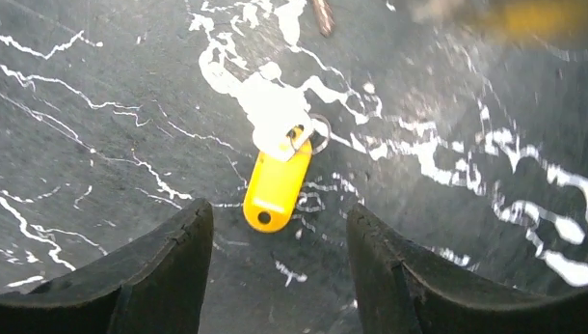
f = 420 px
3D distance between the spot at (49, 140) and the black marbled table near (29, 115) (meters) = 0.014
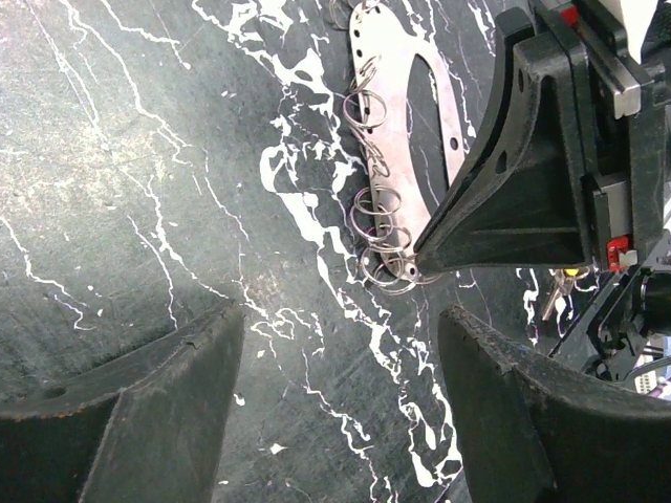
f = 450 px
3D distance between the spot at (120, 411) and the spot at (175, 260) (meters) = 0.114
